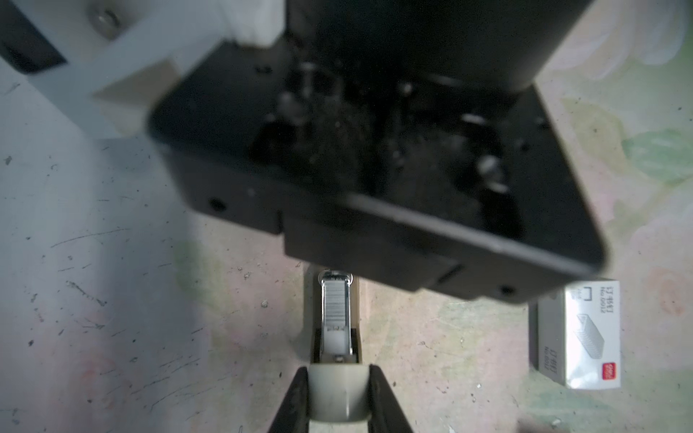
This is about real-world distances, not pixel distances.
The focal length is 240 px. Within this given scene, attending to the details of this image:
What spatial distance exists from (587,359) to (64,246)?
1.030ft

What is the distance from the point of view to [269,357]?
15.1cm

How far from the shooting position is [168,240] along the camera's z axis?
0.152 m

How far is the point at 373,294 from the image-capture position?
0.150 m

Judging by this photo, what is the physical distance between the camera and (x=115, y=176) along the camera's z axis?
0.152m

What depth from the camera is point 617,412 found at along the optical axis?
14.8 cm

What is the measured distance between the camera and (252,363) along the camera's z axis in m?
0.151

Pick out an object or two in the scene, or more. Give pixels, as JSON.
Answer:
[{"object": "staple strip", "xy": [336, 307]}]

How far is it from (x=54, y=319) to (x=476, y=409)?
10.64 inches

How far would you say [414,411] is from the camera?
150mm

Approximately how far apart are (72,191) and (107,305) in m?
0.071

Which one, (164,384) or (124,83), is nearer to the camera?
(124,83)

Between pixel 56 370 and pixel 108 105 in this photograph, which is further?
pixel 56 370

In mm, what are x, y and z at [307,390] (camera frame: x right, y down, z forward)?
(-10, 48, 82)

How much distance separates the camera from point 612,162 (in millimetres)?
147

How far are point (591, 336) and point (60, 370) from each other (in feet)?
1.038

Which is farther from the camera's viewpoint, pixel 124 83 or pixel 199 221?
pixel 199 221

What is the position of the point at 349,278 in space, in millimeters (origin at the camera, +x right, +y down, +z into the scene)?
(6, 22, 134)
